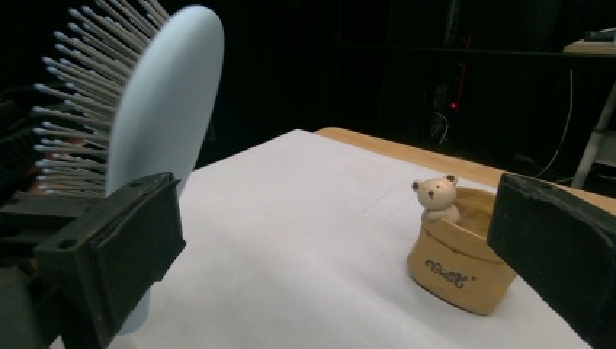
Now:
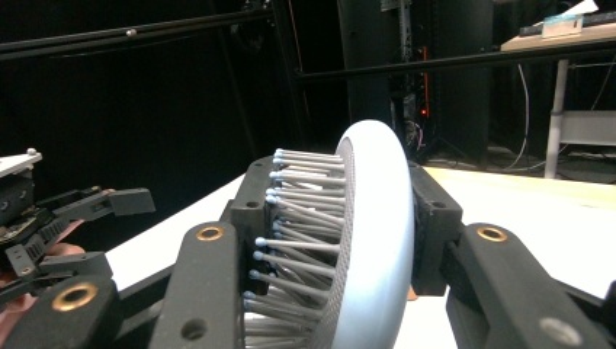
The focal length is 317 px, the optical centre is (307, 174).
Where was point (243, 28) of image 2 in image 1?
out of view
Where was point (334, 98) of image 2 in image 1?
[368, 74]
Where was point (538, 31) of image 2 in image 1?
[607, 37]
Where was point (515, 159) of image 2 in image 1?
[540, 170]
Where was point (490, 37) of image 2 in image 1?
[549, 36]
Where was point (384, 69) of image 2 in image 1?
[430, 51]
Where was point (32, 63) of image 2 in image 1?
out of view
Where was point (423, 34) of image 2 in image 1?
[471, 22]
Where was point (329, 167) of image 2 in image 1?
moved
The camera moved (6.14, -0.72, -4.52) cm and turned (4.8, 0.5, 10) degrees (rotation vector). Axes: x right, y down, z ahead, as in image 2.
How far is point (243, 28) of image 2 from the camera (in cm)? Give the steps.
Match in image 1: out of view, so can't triangulate
Estimated depth ≈ 141.0 cm
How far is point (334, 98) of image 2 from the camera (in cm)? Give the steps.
Match in image 1: (368, 74)
Lens distortion: small
Corrected for the turn = (368, 74) rotated by (-4.8, -0.5, -10) degrees = (348, 94)
Shift in x = 348 − 334 = 14 px
Pixels from centre = 348 − 307 = 41 px
Depth = (focal length × move right − pixels from centre × move ahead) ÷ shift = (317 × 6.14 − 41 × (-4.52)) ÷ 14 = (1946.38 − (-185.32)) ÷ 14 = 2131.7 ÷ 14 = 152.3 cm
